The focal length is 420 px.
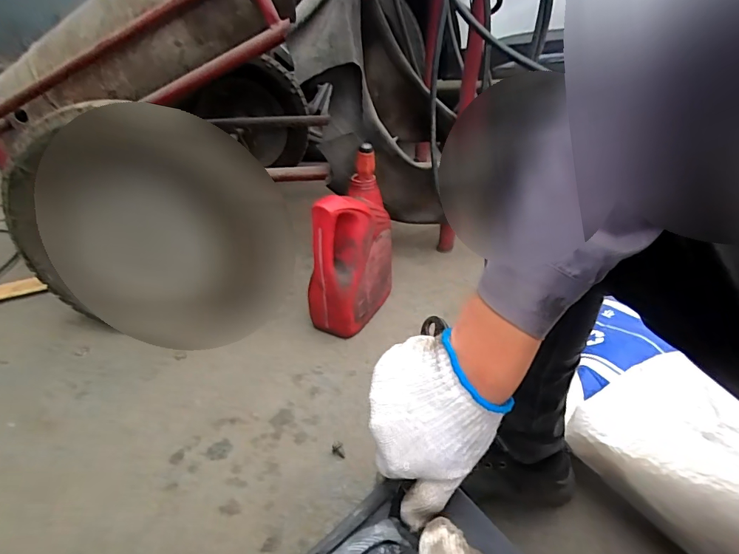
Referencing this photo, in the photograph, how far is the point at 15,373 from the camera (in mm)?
825

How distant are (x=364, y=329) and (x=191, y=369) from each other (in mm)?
343

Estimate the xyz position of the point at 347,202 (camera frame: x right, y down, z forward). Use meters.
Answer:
(-0.039, -0.133, 0.761)

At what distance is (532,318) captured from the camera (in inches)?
10.58

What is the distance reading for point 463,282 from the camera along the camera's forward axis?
1040mm

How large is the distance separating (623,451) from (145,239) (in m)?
0.866

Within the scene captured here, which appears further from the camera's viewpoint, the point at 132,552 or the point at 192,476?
the point at 192,476

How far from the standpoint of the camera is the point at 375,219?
826mm

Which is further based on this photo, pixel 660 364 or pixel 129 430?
pixel 129 430

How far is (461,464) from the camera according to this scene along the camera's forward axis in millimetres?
293

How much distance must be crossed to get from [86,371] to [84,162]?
1.294 feet

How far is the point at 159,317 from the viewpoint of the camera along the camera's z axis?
91.3cm

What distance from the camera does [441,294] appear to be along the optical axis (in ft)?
3.297

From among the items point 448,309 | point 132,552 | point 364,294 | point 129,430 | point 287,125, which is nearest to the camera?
point 132,552

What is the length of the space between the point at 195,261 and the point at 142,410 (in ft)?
0.982

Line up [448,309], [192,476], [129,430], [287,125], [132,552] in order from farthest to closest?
[287,125]
[448,309]
[129,430]
[192,476]
[132,552]

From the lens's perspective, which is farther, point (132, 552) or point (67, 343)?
point (67, 343)

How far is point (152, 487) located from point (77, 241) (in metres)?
0.464

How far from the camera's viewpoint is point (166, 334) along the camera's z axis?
3.199 ft

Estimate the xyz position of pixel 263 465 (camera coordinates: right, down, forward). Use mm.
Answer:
(-161, 287, 645)

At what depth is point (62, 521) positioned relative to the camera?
1.941ft

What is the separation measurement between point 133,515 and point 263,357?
0.315 m

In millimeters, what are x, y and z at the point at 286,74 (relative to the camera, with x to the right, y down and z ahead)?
(-286, -696, 1464)
